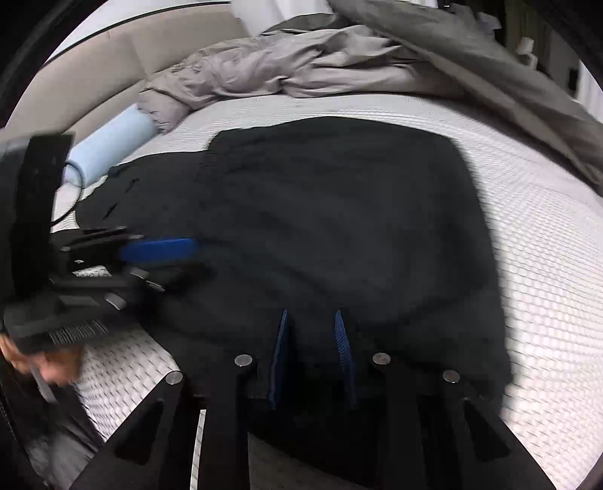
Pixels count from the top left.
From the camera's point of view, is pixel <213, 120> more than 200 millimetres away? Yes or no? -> yes
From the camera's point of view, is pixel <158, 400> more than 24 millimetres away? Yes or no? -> yes
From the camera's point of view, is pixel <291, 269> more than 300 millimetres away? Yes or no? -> no
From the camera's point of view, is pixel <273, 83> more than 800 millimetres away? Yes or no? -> no
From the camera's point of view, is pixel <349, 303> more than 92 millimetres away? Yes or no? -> yes
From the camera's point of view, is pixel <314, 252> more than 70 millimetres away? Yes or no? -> yes
